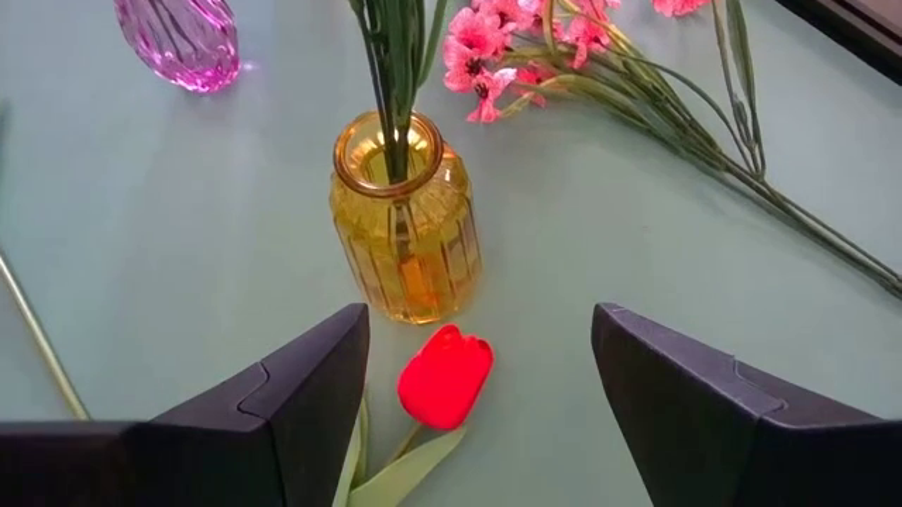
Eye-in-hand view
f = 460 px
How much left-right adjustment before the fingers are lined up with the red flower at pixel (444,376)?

left by 0.5 inches

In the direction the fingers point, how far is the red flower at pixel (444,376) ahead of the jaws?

3.2 inches

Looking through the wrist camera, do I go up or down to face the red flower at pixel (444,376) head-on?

down

